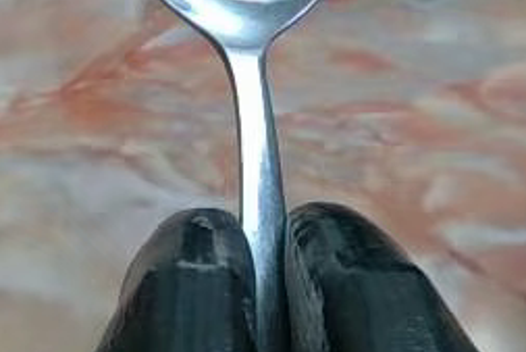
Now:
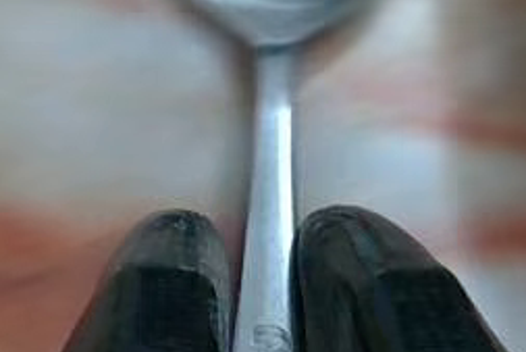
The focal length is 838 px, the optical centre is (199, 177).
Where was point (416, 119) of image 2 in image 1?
out of view
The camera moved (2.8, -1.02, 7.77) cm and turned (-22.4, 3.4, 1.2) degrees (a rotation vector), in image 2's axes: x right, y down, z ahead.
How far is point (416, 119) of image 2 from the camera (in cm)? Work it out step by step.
Match in image 1: out of view, so can't triangulate
Estimated depth ≈ 12.4 cm
